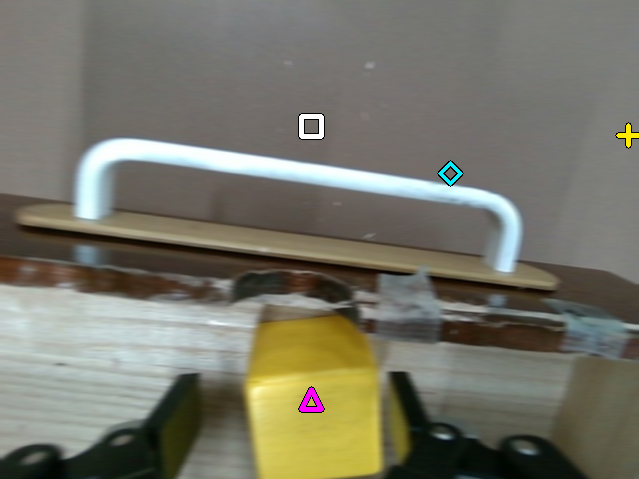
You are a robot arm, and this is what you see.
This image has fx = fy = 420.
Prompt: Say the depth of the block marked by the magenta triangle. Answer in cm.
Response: around 14.9 cm

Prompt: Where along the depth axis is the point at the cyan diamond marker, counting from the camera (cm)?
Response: around 30.6 cm

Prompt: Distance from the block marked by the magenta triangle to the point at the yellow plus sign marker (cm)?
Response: around 31.0 cm

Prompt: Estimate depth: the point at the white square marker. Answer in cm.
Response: around 29.0 cm

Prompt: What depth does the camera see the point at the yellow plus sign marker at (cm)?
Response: around 30.4 cm

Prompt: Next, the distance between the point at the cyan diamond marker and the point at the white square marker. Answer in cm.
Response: around 10.7 cm

